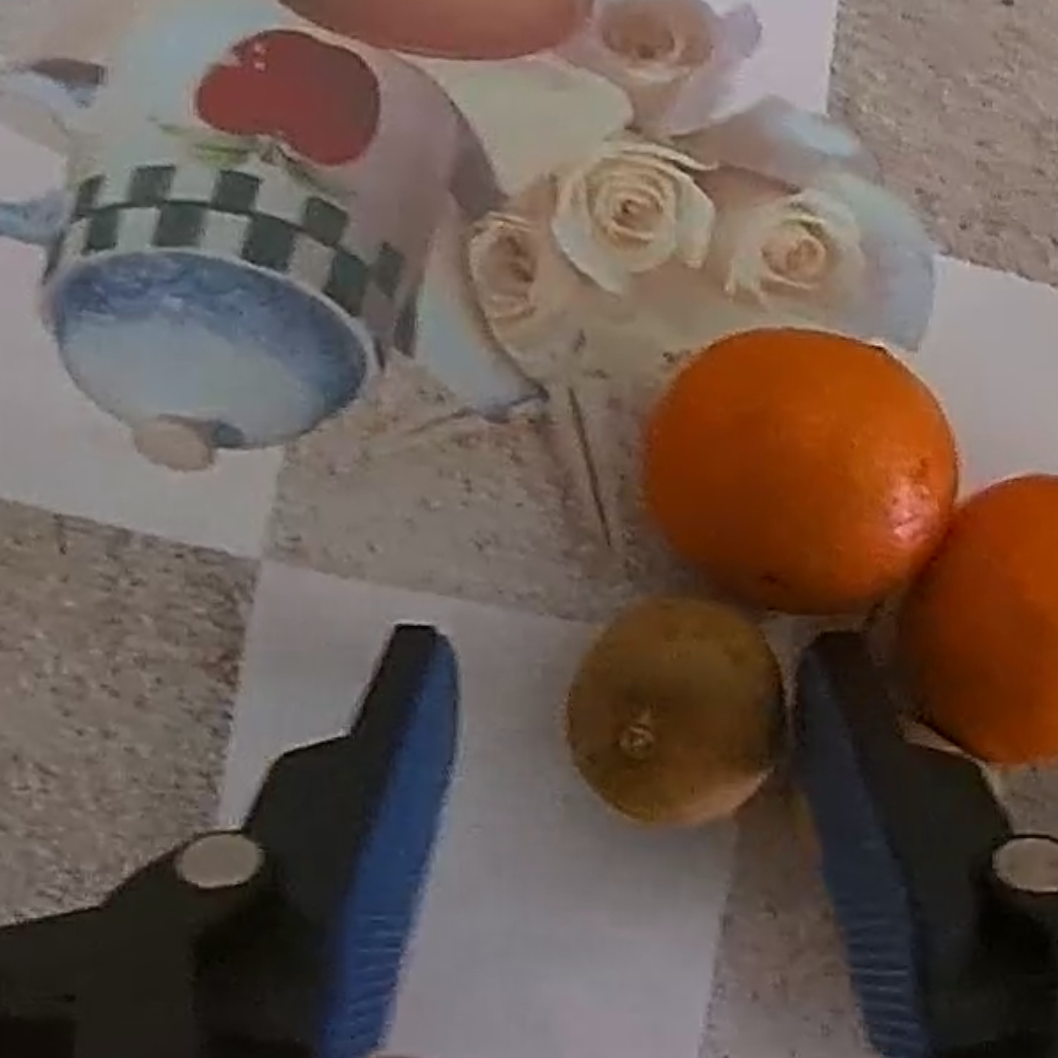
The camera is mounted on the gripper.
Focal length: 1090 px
> teleop here, will the brownish-yellow round fruit located at (679, 686) fit between the pads at 1 cm open?
No
> what is distance of the brownish-yellow round fruit located at (679, 686) to the camera
Around 11 cm.
